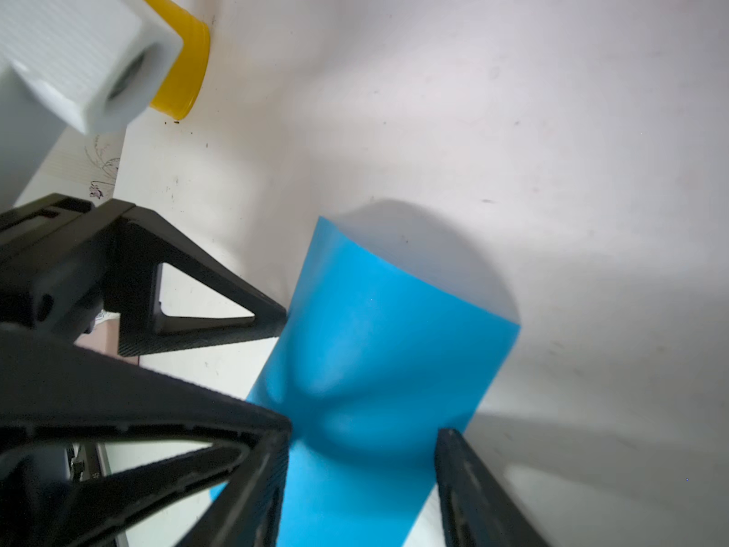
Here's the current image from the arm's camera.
- range to the surface at <644, 288>: 2.9 inches
- true distance the surface at <677, 63> to the surface at <703, 361>: 2.5 inches
- the surface at <384, 199> camera distance: 4.8 inches
- farther from lens, the surface at <689, 244> or the surface at <104, 125>: the surface at <104, 125>
- depth at the surface at <385, 216>: 4.8 inches
- distance from camera to the surface at <703, 361>: 2.7 inches
- estimated 3D distance, the surface at <384, 199> to the surface at <644, 288>: 3.2 inches
- the surface at <385, 216> ↔ the surface at <689, 244> distance: 3.3 inches
